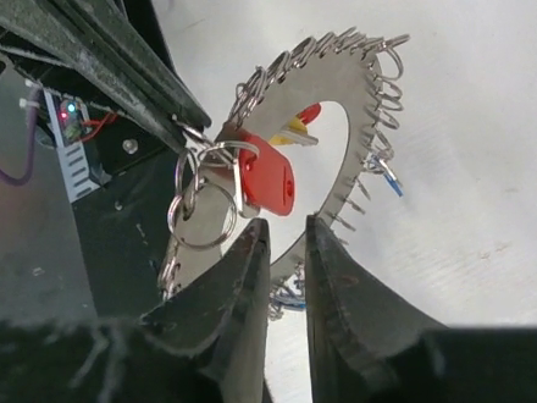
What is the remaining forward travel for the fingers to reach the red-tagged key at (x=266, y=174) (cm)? Roughly 3.6cm.
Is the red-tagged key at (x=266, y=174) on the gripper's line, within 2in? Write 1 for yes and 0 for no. 1
